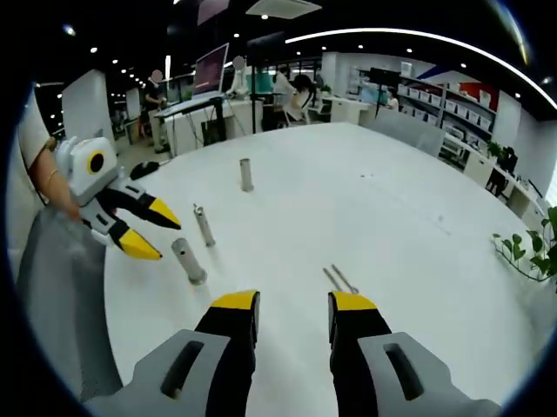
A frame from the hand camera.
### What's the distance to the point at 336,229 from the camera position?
11.1 inches

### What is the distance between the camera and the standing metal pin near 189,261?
7.0 inches

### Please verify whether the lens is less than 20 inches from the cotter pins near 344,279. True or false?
true

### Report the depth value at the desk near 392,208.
13.0 inches

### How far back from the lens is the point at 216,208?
12.6 inches

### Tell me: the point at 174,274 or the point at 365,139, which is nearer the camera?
the point at 174,274

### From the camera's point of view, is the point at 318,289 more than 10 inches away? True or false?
false

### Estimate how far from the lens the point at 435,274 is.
8.0 inches

